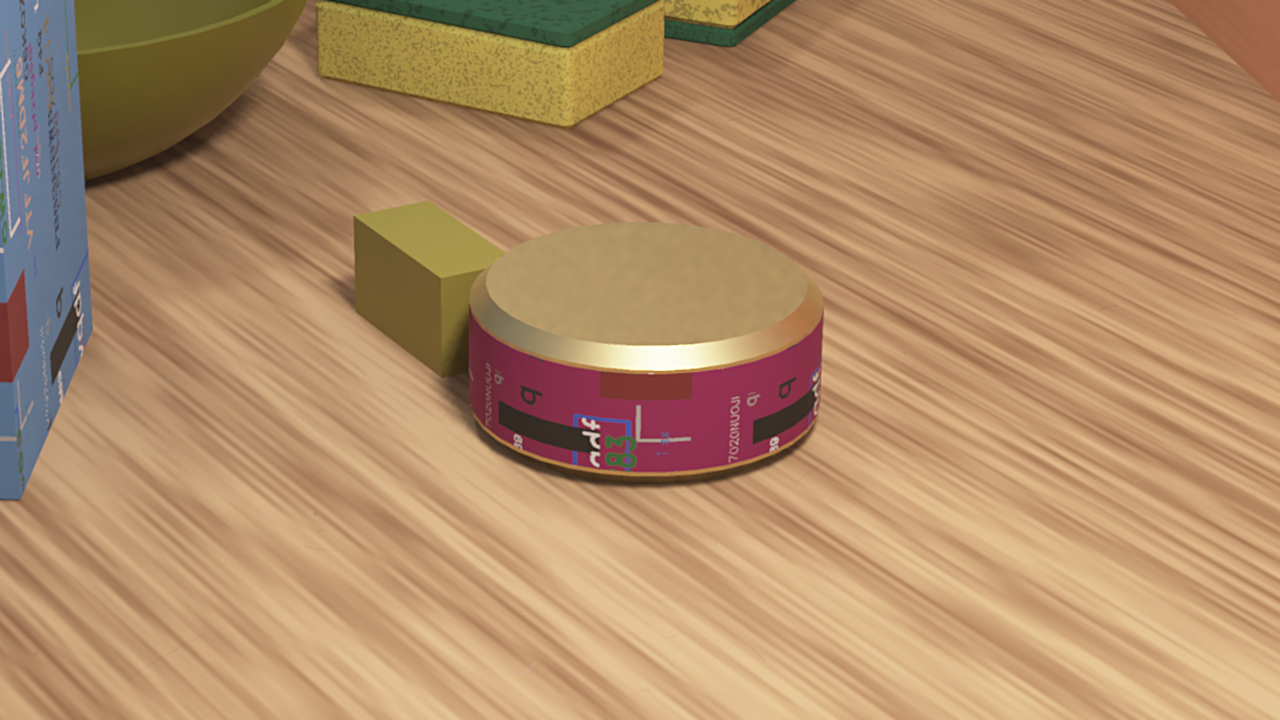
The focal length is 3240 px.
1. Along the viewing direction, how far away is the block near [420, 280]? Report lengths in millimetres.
approx. 805 mm
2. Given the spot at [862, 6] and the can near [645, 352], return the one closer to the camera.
the can near [645, 352]
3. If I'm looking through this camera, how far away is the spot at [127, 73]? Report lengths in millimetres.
approx. 869 mm
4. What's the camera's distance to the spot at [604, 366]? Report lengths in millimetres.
approx. 739 mm
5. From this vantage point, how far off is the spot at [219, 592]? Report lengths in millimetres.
approx. 702 mm
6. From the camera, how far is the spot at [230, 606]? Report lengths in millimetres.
approx. 697 mm
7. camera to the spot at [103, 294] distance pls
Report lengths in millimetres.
approx. 851 mm
